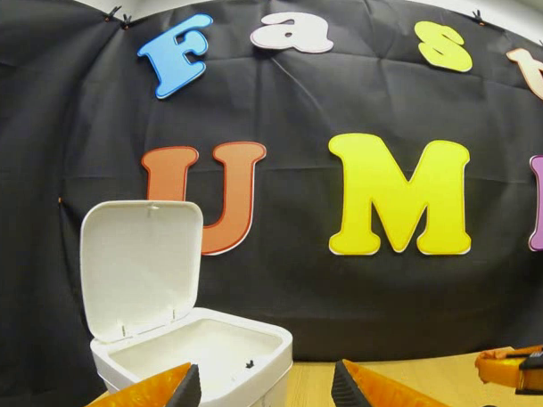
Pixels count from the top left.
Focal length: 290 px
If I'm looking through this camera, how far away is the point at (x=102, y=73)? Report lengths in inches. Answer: 27.5 in
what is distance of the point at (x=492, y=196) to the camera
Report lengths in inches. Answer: 21.3 in
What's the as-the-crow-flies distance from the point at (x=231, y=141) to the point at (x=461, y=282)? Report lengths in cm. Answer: 65.7 cm
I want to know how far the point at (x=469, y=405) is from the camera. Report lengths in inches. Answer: 13.0 in
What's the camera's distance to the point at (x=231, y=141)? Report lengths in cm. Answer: 65.6 cm
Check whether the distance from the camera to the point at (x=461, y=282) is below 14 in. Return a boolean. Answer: false
